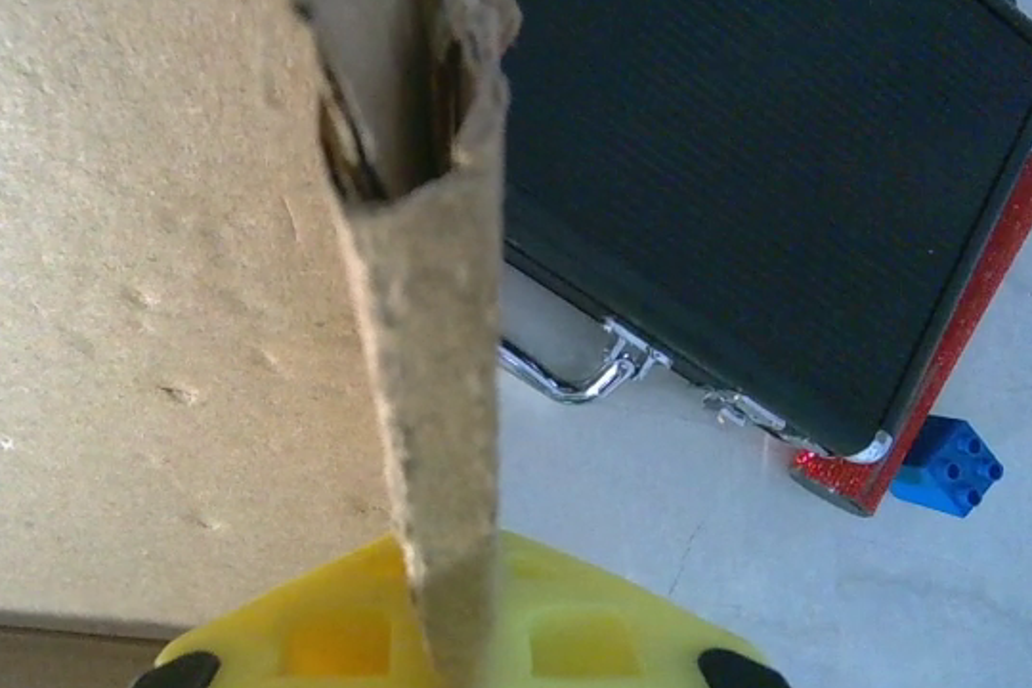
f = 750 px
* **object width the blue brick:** 38 millimetres
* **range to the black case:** 287 millimetres
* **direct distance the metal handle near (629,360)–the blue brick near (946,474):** 156 millimetres
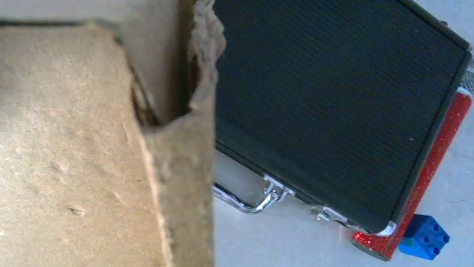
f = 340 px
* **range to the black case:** 289 millimetres
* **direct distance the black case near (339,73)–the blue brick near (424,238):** 187 millimetres
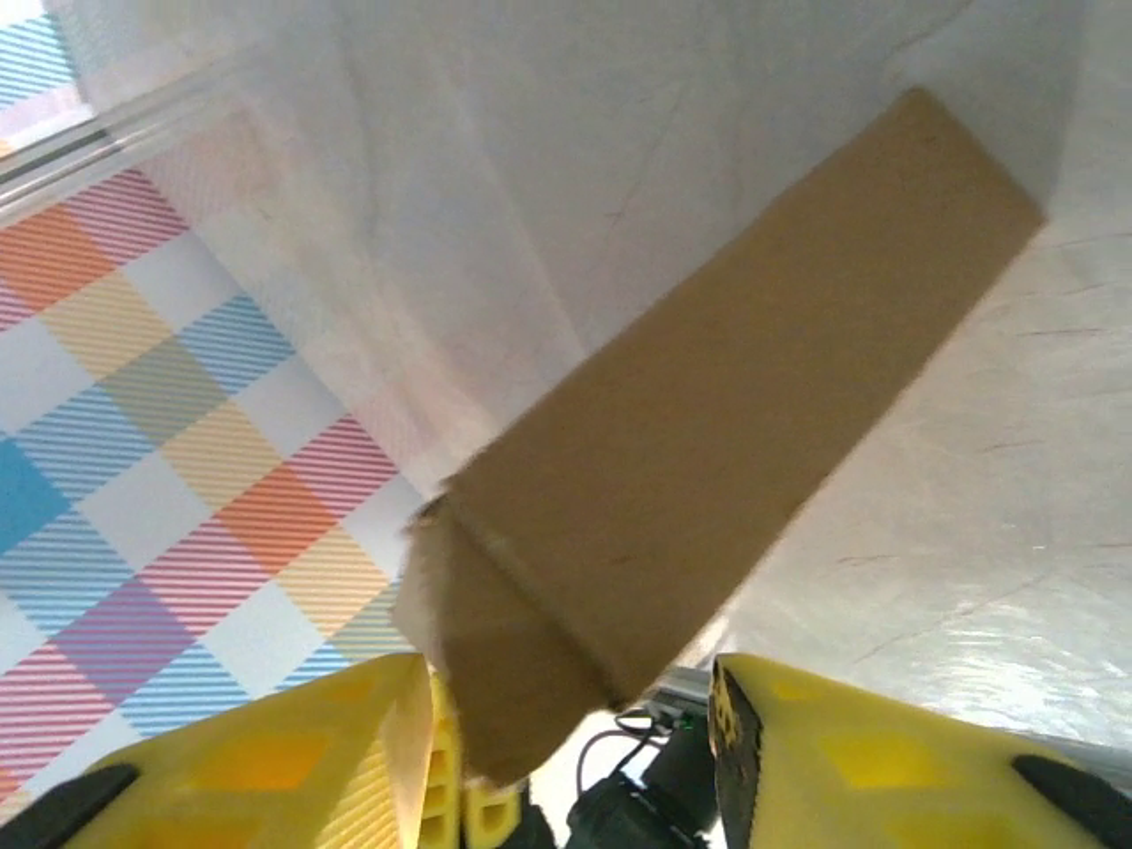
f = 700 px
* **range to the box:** 103 millimetres
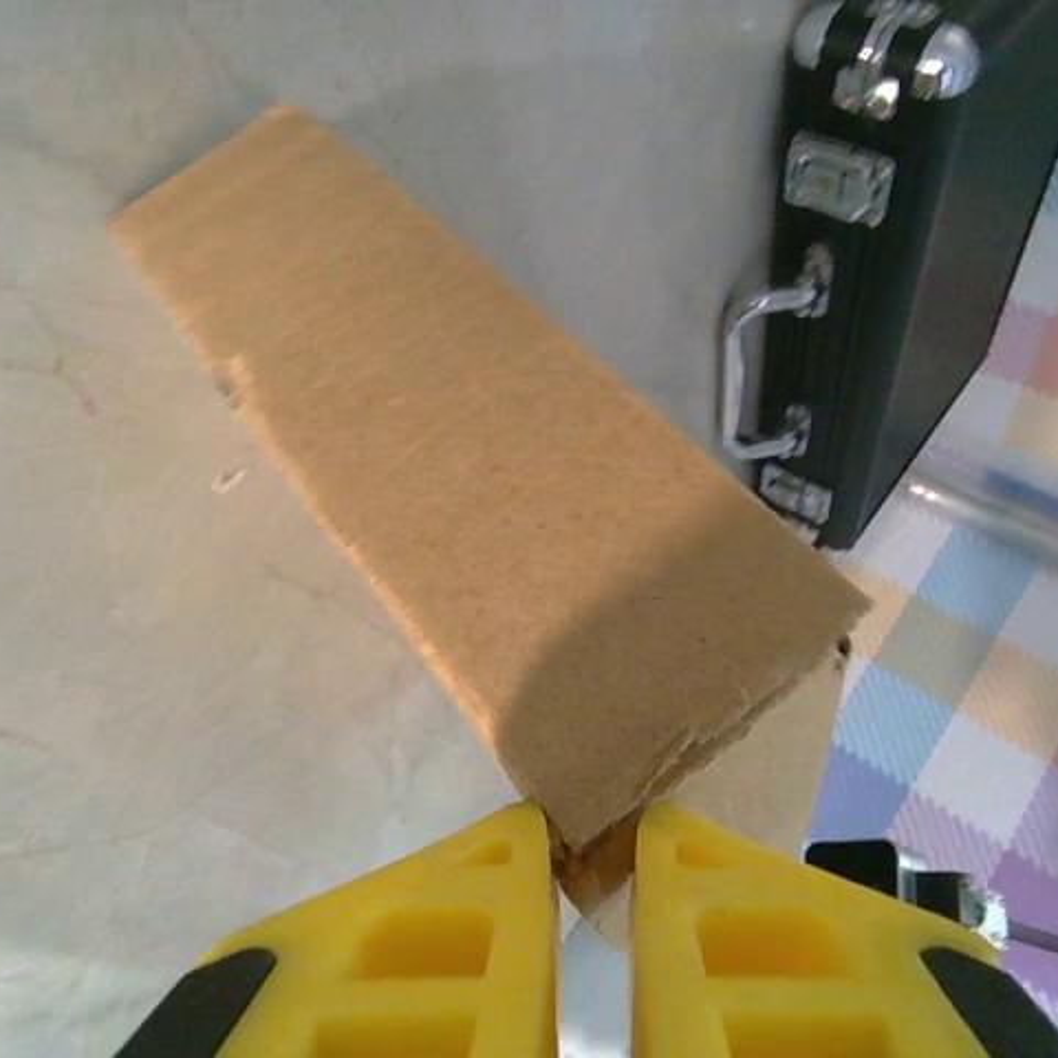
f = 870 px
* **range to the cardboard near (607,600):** 96 millimetres
